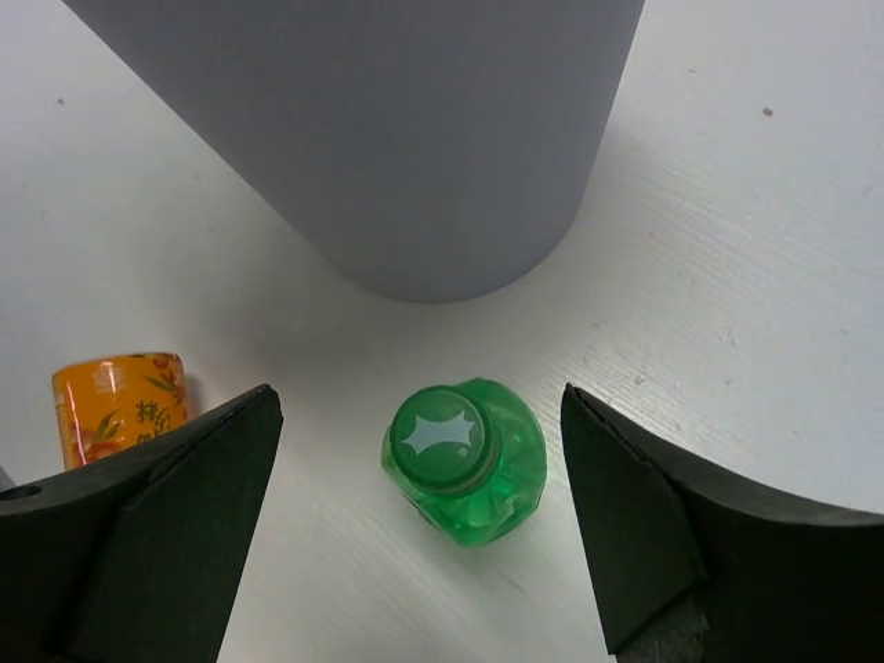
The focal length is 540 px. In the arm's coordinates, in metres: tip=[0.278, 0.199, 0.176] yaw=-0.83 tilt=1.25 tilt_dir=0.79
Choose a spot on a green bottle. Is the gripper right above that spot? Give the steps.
Green bottle: pixel (464, 449)
Spot straight below the gripper: (419, 400)
Gap right in the image: about 0.013 m
Gap up in the image: about -0.013 m
Image right, in the arm's axes = (cos(yaw), sin(yaw)) = (cos(-0.83), sin(-0.83)) = (0.675, -0.738)
Image up, in the arm's axes = (-sin(yaw), cos(yaw)) = (0.738, 0.675)
Move = gap right * image right + gap up * image up = 0.013 * (0.675, -0.738) + (-0.013) * (0.738, 0.675) = (-0.001, -0.018) m
New position = tip + move = (0.278, 0.199) + (-0.001, -0.018) = (0.277, 0.181) m
Length of the move = sqrt((-0.001)^2 + (-0.018)^2) = 0.018 m
Lined up (within 0.02 m)? 0.018 < 0.02, so yes
